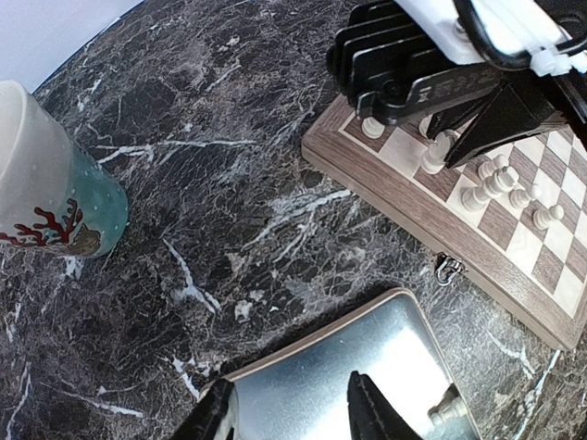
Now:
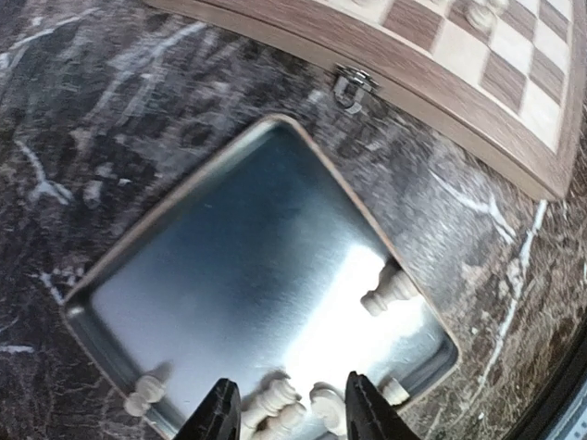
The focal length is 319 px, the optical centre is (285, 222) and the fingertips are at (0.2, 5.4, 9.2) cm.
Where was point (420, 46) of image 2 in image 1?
[499, 245]
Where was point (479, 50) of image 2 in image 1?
[536, 245]
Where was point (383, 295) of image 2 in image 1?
[444, 412]
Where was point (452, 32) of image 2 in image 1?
[521, 232]
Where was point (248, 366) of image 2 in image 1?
out of view
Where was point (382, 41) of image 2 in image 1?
[477, 241]
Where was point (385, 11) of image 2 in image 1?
[482, 215]
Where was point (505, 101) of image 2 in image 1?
[546, 285]
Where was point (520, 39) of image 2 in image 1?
[565, 232]
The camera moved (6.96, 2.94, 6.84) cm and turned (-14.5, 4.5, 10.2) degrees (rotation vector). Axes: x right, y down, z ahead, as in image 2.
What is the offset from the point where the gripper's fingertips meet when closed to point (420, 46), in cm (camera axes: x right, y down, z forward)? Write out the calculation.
Same point in image 1: (499, 245)
Lens distortion: too large to triangulate
Depth ≈ 13.6 cm
Right of the camera ≈ 6.9 cm
Down from the camera ≈ -9.0 cm
From the fingertips = (right, down, depth) − fingertips = (6.9, -9.0, 13.6) − (0.2, 5.4, 9.2) = (6.7, -14.4, 4.4) cm
Is that point where the fingertips would close? no
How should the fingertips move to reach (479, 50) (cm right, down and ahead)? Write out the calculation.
Same point in image 1: (536, 245)
Lens distortion: too large to triangulate
Depth ≈ 13.6 cm
Right of the camera ≈ 10.7 cm
Down from the camera ≈ -9.5 cm
From the fingertips = (right, down, depth) − fingertips = (10.7, -9.5, 13.6) − (0.2, 5.4, 9.2) = (10.5, -14.9, 4.4) cm
Is that point where the fingertips would close? no
